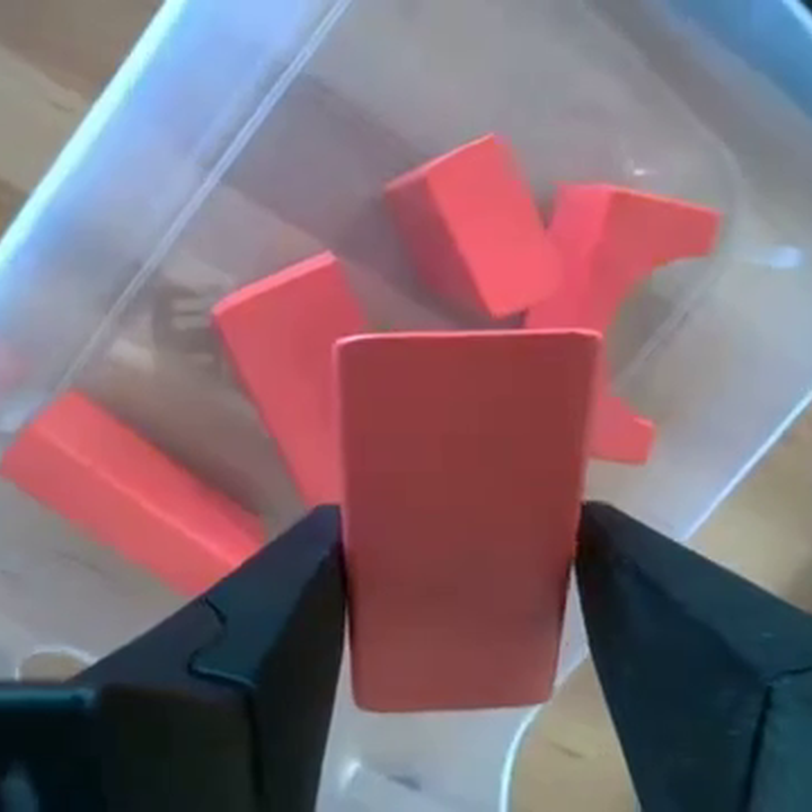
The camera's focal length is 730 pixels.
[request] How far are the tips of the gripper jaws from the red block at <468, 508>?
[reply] Approximately 1.9 cm.
